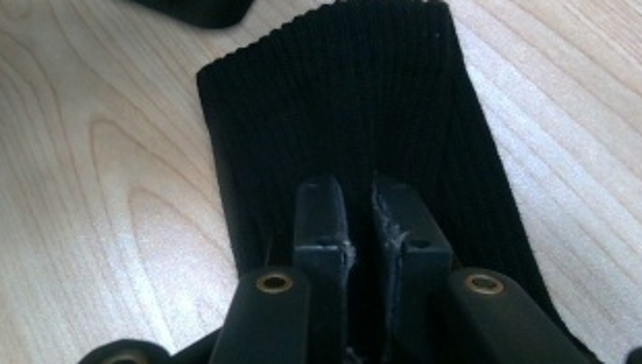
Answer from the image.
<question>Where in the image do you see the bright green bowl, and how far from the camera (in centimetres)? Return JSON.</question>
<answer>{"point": null, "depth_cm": null}</answer>
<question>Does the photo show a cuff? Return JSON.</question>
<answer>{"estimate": true}</answer>
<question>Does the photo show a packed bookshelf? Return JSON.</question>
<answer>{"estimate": false}</answer>
